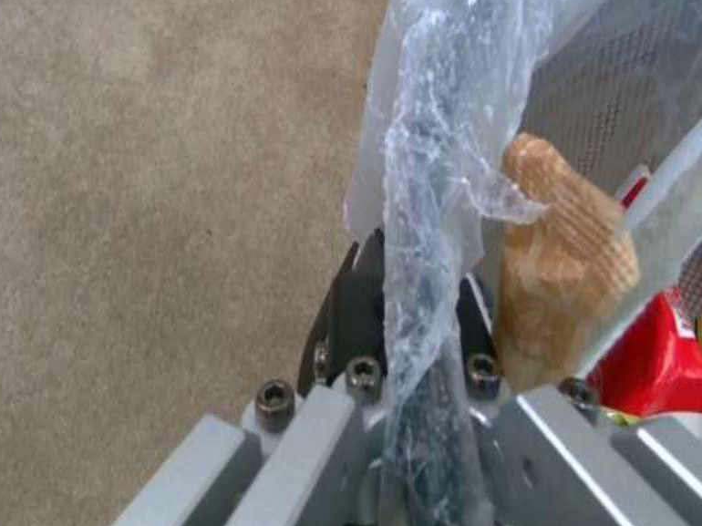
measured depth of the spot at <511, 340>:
13.2 cm
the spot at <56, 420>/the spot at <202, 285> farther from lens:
The spot at <202, 285>
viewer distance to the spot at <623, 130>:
19.8 cm
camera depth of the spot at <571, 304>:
12.0 cm
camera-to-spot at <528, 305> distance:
12.5 cm
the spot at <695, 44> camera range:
17.4 cm
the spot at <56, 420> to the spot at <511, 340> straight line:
36.7 cm
